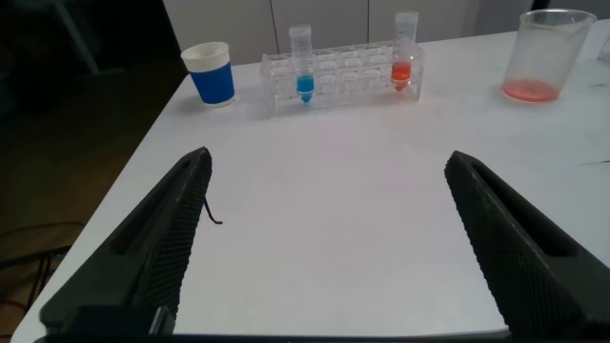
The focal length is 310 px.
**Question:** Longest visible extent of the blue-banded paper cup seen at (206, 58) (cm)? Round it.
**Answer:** 11 cm

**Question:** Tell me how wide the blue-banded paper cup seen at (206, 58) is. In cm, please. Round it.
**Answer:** 6 cm

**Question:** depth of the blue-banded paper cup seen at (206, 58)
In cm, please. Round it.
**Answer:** 47 cm

